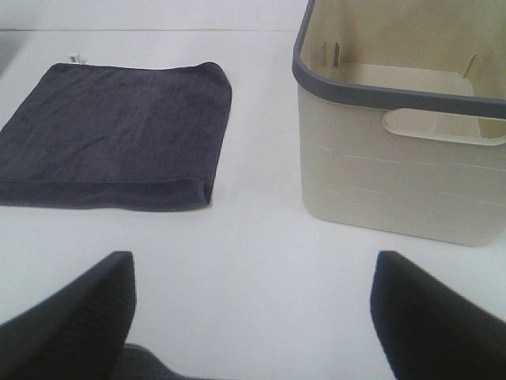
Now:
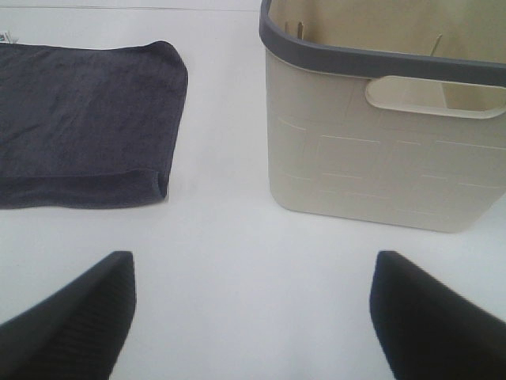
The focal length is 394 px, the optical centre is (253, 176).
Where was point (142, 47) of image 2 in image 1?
[192, 67]
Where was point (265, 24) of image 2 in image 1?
[296, 63]
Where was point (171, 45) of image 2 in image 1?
[218, 65]
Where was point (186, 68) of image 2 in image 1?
[230, 86]
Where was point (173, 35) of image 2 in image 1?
[221, 54]
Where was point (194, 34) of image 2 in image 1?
[239, 54]
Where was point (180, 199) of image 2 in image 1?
[222, 206]
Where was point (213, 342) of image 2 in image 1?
[247, 332]
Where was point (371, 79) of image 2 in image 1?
[388, 111]
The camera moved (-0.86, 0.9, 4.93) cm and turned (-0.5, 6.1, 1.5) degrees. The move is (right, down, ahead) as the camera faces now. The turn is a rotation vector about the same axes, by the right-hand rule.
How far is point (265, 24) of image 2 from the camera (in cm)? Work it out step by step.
Match in image 1: (296, 63)
Lens distortion: small
With the camera's turn undone = (296, 63) rotated by (0.5, -6.1, -1.5) degrees = (251, 59)
Disparity in y = 59 - 24 = 35 px
Pixels from centre = 59 - 176 = -117 px
Depth = (focal length · move down - pixels from centre · move ahead) / disparity = (394 · 0.9 - (-117) · 4.93) / 35 = (354.6 - (-576.81)) / 35 = 931.41 / 35 = 26.6 cm
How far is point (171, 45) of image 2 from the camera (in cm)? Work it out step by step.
Match in image 1: (218, 65)
Lens distortion: small
With the camera's turn undone = (218, 65) rotated by (0.5, -6.1, -1.5) degrees = (172, 61)
Disparity in y = 61 - 45 = 16 px
Pixels from centre = 61 - 176 = -115 px
Depth = (focal length · move down - pixels from centre · move ahead) / disparity = (394 · 0.9 - (-115) · 4.93) / 16 = (354.6 - (-566.95)) / 16 = 921.55 / 16 = 57.6 cm
